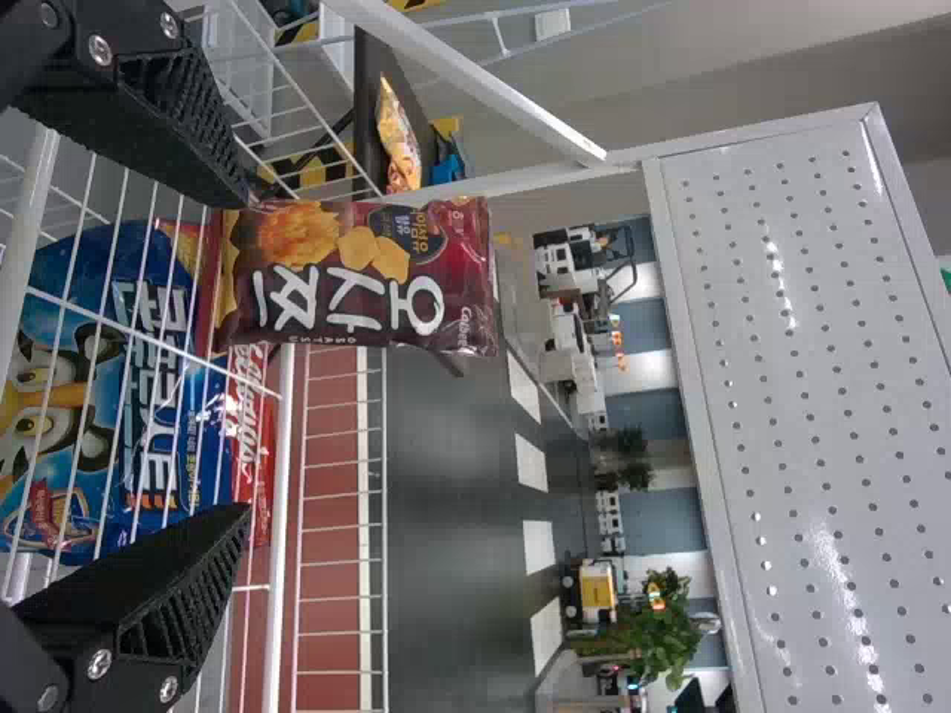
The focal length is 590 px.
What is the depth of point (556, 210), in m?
2.495
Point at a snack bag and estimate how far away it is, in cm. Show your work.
Position in the image: (318, 274)
Opposite edges: (222, 276), (488, 276)
Span in pixels = 488 - 222 = 266 px
True span: about 22.2 cm
Depth = focal length * true span / span in pixels = 590 * 22.2 / 266 = 49.2 cm
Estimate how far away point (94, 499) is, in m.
0.425
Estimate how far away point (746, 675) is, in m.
0.376
